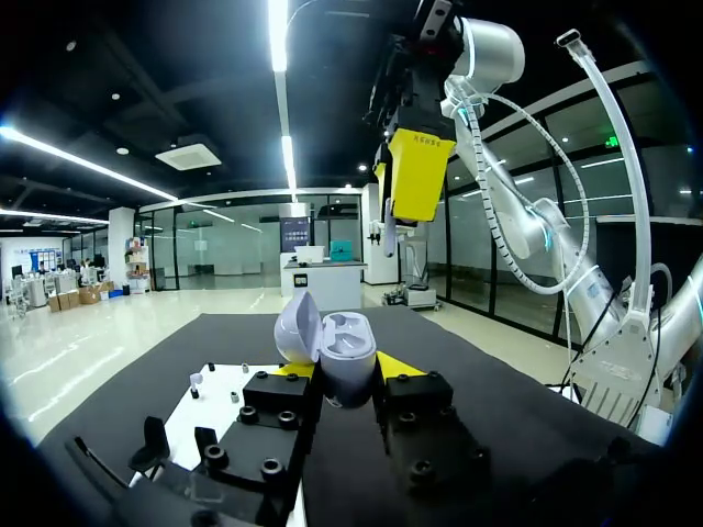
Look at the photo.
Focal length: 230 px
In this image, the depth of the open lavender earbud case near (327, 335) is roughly 0.11 metres.
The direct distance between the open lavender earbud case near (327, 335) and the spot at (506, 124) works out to 2.89 metres.
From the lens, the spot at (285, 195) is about 5.12 metres away.
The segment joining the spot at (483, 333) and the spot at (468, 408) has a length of 2.20 metres.
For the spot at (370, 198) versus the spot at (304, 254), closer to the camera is the spot at (304, 254).
